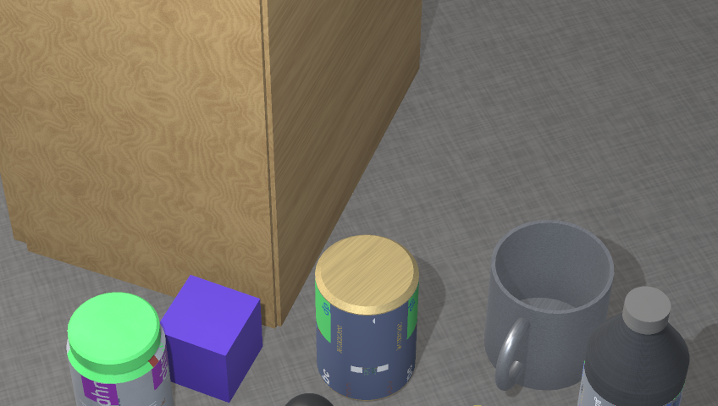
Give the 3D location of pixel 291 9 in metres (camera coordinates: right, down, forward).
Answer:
(-0.044, -0.128, 1.198)

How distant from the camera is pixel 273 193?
128.0cm

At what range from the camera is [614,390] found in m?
1.206

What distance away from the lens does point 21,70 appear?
1.283 metres

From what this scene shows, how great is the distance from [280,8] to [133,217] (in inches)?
10.11

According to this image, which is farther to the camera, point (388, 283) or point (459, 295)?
point (459, 295)

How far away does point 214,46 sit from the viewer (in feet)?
3.902

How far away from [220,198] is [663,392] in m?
0.341

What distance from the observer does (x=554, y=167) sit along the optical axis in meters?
1.506

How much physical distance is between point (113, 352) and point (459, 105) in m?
0.448

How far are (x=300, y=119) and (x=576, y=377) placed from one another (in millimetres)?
285

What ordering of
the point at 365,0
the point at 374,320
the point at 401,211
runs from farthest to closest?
the point at 401,211 > the point at 365,0 > the point at 374,320

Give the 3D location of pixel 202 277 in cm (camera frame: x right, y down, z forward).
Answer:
(-11.9, 5.7, 137.9)

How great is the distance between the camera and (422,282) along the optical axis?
1423mm

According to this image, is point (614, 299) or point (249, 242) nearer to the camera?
point (249, 242)

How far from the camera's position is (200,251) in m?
1.356

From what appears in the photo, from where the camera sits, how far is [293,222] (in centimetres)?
134.4
